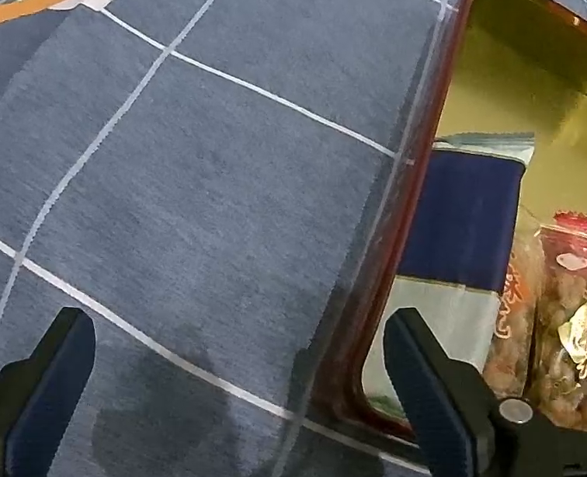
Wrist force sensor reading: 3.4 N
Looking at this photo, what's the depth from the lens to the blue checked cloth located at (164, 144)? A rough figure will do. ~20 cm
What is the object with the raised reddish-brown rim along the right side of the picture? A tray or shallow box
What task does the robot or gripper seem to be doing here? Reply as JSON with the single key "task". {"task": "picking up or placing packets in a tray"}
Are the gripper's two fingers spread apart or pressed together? The gripper's fingers are spread apart.
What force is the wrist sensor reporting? The wrist sensor is reporting a force of 3.4 N.
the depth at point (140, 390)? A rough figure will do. ~16 cm
